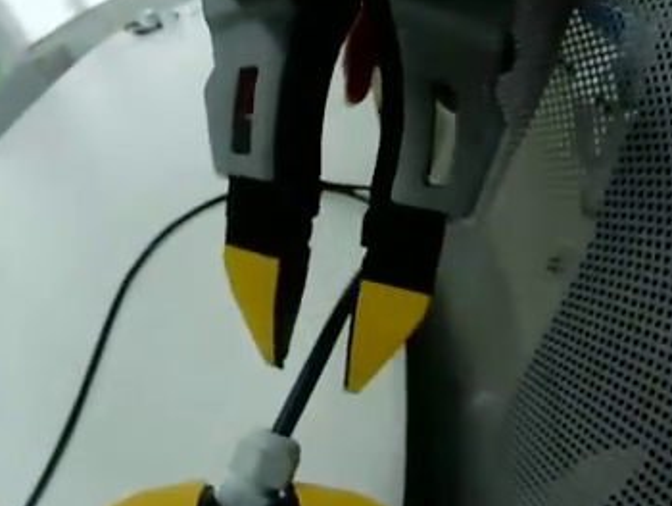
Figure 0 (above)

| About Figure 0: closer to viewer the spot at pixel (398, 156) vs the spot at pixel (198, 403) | The spot at pixel (398, 156). |
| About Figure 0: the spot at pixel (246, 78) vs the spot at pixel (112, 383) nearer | The spot at pixel (246, 78). |
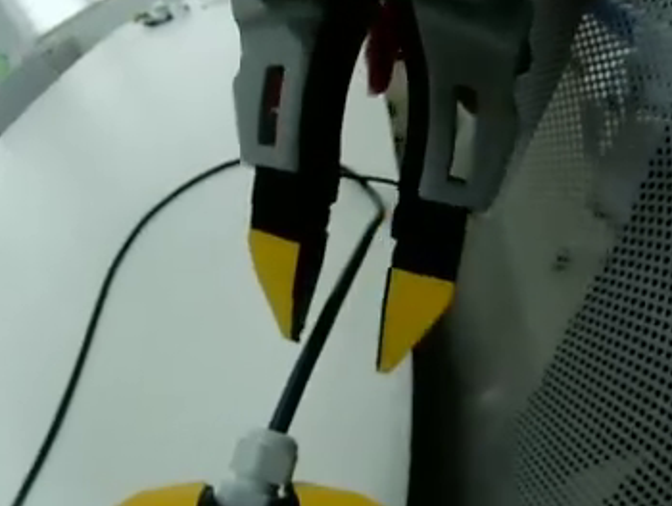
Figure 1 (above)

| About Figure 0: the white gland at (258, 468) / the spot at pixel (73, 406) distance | 23.7 centimetres. |
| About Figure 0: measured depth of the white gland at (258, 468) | 9.8 centimetres. |
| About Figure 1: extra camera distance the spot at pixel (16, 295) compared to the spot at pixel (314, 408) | 13.6 centimetres. |
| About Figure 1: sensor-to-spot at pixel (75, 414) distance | 24.4 centimetres. |
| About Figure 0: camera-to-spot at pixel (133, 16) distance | 194.3 centimetres. |
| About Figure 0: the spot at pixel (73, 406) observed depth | 24.5 centimetres. |
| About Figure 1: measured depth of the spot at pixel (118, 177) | 46.7 centimetres. |
